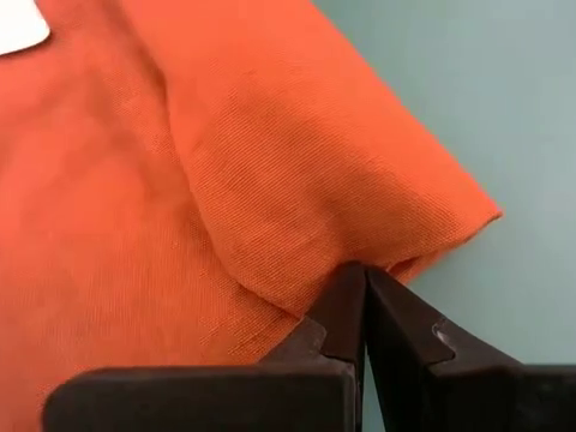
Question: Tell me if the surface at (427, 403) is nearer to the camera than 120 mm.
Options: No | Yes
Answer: Yes

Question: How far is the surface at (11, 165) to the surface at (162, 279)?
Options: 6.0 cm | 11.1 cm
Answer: 6.0 cm

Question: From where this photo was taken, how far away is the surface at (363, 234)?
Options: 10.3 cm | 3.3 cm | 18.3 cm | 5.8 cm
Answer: 10.3 cm

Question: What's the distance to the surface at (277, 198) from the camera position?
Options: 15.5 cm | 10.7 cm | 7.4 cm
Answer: 10.7 cm

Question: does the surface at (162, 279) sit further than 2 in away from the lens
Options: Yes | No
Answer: Yes

